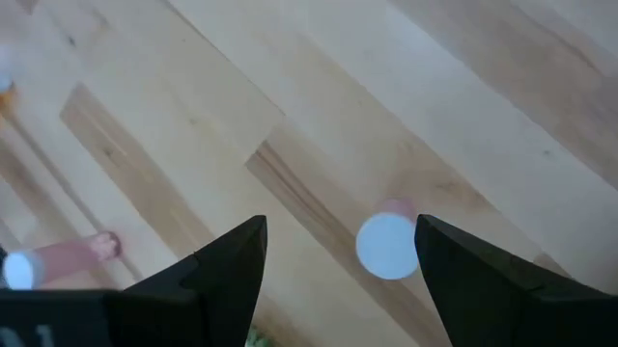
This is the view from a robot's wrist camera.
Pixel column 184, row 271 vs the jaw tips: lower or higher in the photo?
lower
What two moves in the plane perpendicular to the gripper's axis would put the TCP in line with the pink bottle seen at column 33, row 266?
18.6cm to the left and 6.5cm down
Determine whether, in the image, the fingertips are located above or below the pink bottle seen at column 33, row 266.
above
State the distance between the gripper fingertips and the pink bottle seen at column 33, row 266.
20.8cm
